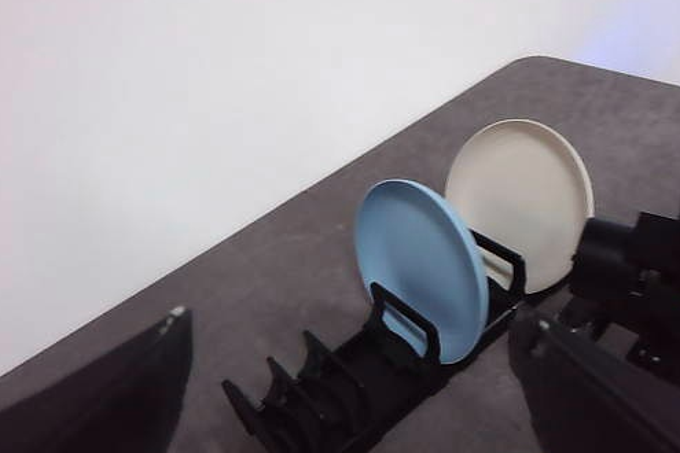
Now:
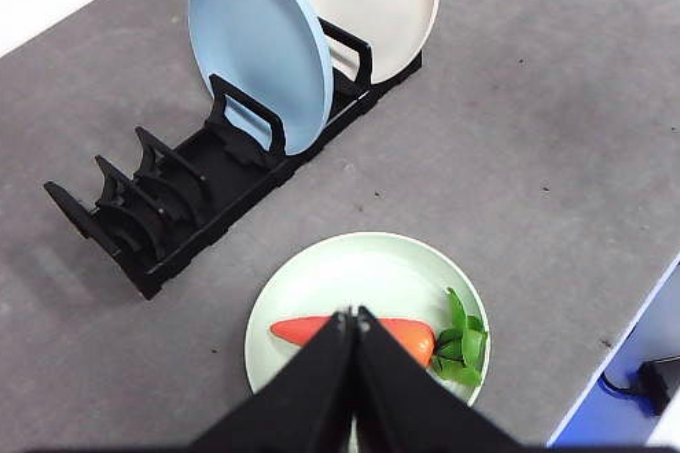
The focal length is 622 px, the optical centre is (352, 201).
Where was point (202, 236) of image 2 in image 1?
[357, 444]
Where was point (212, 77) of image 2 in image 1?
[373, 285]
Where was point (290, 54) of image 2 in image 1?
[446, 267]
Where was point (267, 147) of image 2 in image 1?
[422, 354]
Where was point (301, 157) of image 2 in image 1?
[455, 366]
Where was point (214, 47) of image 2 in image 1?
[376, 257]
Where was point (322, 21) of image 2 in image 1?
[475, 234]
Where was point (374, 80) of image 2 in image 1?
[528, 290]
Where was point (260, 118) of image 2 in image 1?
[416, 325]
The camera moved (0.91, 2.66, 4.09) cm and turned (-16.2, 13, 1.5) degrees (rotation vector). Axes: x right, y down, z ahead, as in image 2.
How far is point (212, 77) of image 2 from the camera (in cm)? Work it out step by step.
Same point in image 1: (373, 285)
Lens distortion: small
Without the rotation = (373, 285) rotated by (16.2, -13, -1.5) degrees = (229, 108)
Shift in y = 108 - 77 = 31 px
Pixels from centre = 108 - 201 = -93 px
Depth = (focal length · move down - pixels from centre · move ahead) / shift = (622 · 2.66 - (-93) · 4.09) / 31 = (1654.52 - (-380.37)) / 31 = 2034.89 / 31 = 65.6 cm
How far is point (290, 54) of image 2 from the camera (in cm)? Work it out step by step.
Same point in image 1: (446, 267)
Lens distortion: small
Without the rotation = (446, 267) rotated by (16.2, -13, -1.5) degrees = (303, 89)
Shift in y = 89 - 54 = 35 px
Pixels from centre = 89 - 201 = -112 px
Depth = (focal length · move down - pixels from centre · move ahead) / shift = (622 · 2.66 - (-112) · 4.09) / 35 = (1654.52 - (-458.08)) / 35 = 2112.6 / 35 = 60.4 cm
